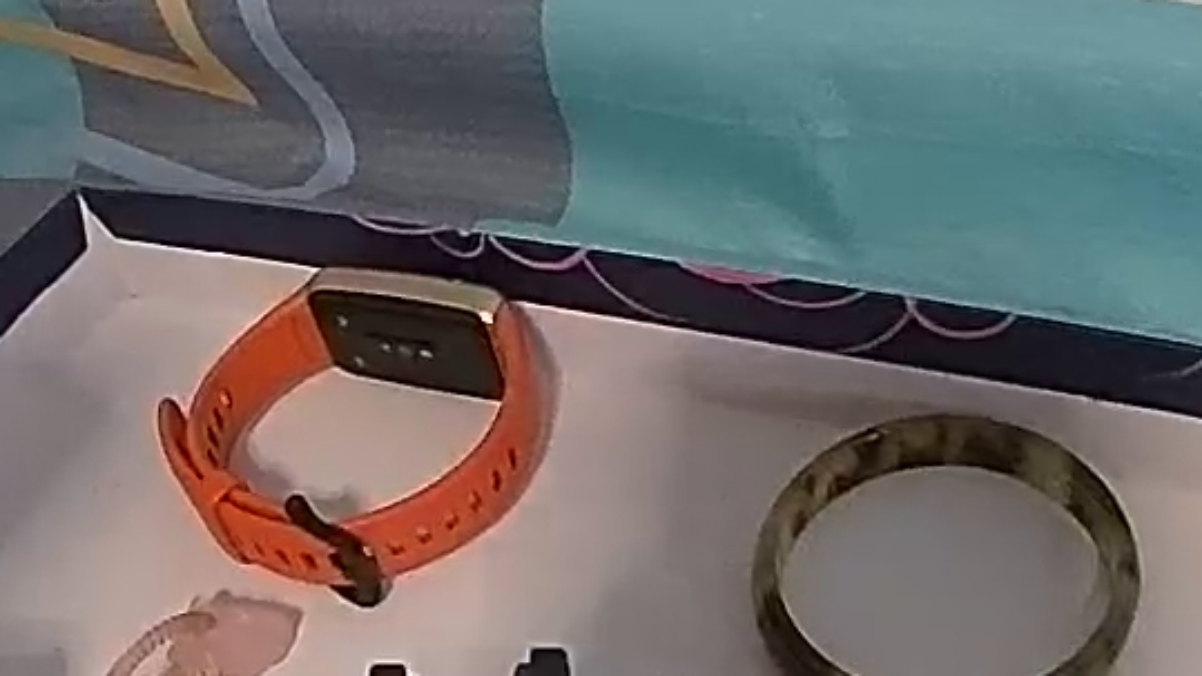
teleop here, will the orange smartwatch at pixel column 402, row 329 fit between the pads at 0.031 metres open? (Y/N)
N
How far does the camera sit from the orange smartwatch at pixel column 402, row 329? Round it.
26 centimetres
